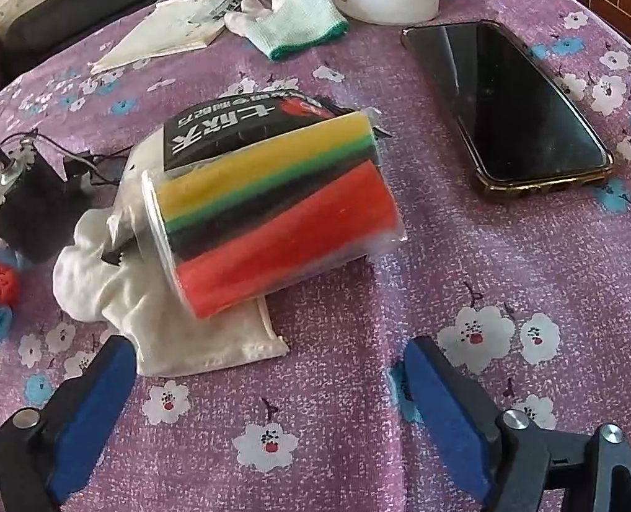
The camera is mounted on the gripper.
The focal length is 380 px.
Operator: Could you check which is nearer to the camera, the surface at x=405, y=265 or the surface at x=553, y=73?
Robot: The surface at x=405, y=265, I think.
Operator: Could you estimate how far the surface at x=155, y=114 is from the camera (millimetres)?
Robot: I'd estimate 249 millimeters.
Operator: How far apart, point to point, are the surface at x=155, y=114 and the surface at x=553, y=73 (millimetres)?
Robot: approx 276 millimeters
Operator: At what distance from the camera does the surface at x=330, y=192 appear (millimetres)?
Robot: Approximately 123 millimeters.
